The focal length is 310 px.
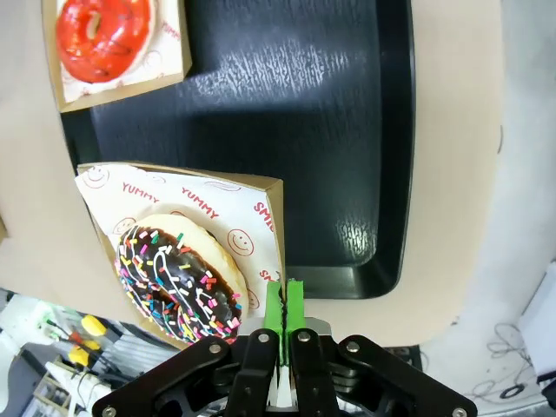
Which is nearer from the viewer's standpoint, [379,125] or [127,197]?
[127,197]

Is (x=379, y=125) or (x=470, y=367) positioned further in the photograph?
(x=470, y=367)

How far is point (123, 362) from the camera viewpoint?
766 mm

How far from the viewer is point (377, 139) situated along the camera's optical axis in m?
0.22

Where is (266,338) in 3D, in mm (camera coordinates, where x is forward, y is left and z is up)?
(105, 5, -42)

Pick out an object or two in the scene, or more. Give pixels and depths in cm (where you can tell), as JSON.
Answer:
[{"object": "box", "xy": [261, 200], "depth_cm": 13.9}, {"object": "dark sprinkled donut", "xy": [178, 278]}]

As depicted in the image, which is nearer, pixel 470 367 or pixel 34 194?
pixel 34 194

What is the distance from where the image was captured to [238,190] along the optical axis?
14.0 cm

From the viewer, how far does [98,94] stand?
0.21 metres

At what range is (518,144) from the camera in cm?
93.4

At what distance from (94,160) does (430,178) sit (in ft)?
0.99

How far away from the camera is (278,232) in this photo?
5.77 inches

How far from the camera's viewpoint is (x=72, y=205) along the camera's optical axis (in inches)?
12.34

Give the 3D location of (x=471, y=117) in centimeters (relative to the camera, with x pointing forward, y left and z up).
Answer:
(20.1, -14.6, 7.5)

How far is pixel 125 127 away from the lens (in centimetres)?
24.8

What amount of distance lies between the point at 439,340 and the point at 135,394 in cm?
187.9

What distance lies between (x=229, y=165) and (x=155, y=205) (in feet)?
0.35

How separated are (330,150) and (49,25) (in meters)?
0.26
